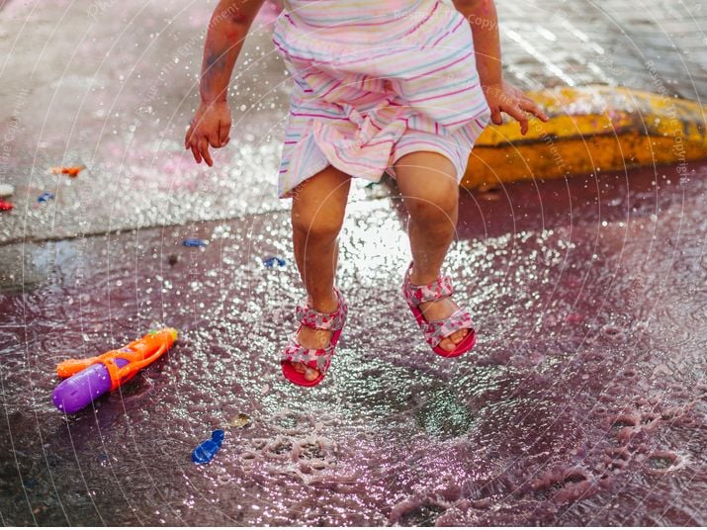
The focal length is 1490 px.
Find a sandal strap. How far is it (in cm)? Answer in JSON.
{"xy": [322, 317], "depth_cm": 187.4}
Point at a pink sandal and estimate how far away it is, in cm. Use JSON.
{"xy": [311, 354], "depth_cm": 186.9}
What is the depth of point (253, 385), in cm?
198.1
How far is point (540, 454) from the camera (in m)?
1.83
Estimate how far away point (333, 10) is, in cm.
176.1
